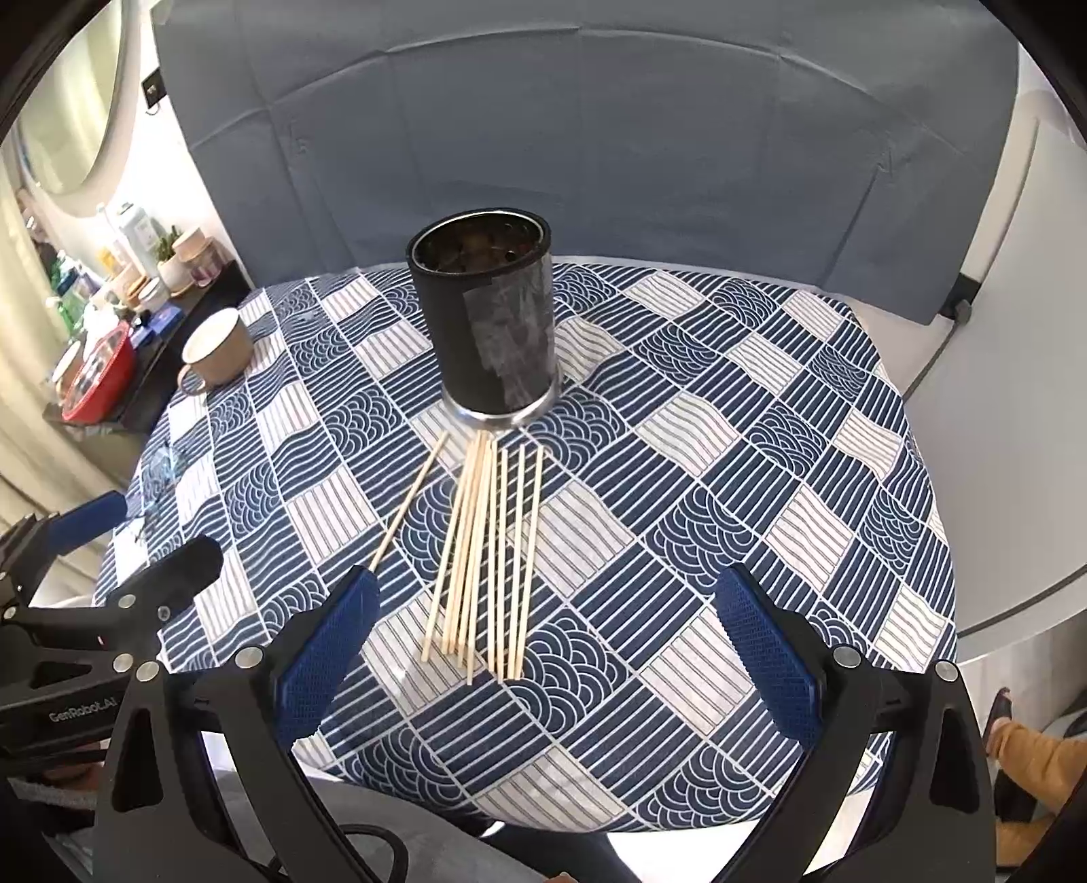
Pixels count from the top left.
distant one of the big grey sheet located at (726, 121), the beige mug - the beige mug
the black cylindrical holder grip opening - 9.7 cm
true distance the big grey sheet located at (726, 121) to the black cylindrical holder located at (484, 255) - 31.9 cm
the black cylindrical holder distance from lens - 32.7 cm
